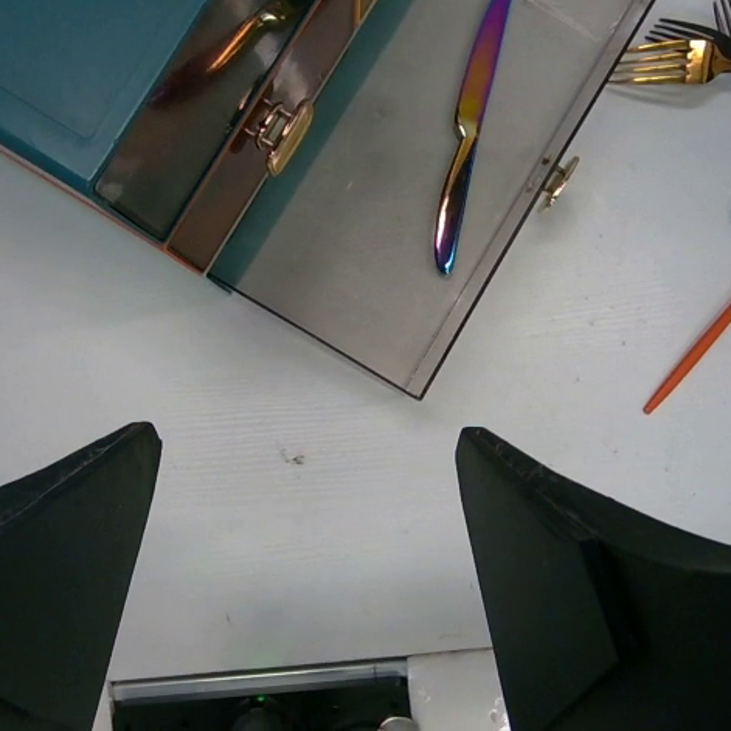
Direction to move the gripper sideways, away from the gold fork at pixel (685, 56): left.
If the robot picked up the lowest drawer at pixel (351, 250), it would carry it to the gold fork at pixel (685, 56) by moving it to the right in the frame.
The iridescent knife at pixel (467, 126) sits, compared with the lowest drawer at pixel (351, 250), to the right in the photo.
